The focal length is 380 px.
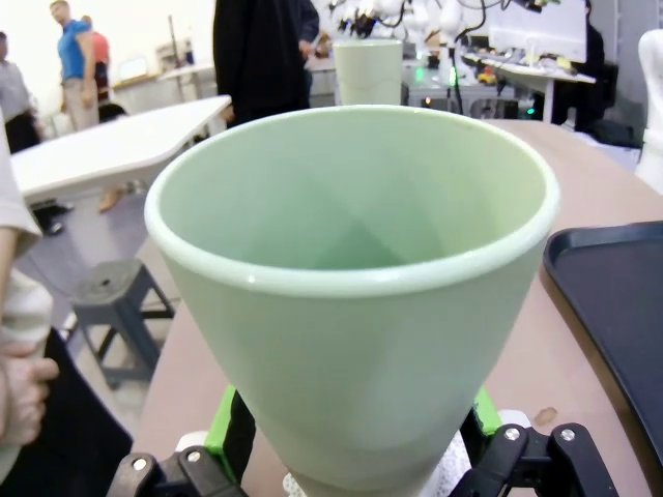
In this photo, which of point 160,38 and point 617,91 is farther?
point 160,38

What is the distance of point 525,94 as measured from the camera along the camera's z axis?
6.515 feet

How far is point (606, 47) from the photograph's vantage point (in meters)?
2.529

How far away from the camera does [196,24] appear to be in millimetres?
2717

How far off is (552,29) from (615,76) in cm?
111.7

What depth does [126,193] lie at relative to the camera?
2.857 metres

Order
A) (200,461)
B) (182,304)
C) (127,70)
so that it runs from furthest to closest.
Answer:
(127,70), (182,304), (200,461)

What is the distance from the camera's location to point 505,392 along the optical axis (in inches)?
7.73

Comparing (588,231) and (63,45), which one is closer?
(588,231)

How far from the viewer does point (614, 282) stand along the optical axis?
256 millimetres

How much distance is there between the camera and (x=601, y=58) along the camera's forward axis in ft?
6.121

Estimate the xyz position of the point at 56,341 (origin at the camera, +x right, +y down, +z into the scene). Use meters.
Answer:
(-0.313, 0.098, 0.343)

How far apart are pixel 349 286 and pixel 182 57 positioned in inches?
154.18

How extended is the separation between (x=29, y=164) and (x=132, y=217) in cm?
159.2

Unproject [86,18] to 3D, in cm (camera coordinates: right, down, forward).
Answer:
(-265.0, -257.5, 287.6)

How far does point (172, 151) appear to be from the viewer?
28.18 inches

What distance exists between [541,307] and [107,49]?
15.640ft

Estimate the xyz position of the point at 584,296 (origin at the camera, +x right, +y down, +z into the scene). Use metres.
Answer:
(0.199, 0.032, 0.248)

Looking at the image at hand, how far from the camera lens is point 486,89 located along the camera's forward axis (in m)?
1.689

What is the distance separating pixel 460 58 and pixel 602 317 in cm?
221.4

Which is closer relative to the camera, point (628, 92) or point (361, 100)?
point (361, 100)

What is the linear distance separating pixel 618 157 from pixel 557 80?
752 mm

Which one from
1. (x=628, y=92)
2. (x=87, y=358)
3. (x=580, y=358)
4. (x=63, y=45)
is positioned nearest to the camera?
(x=580, y=358)
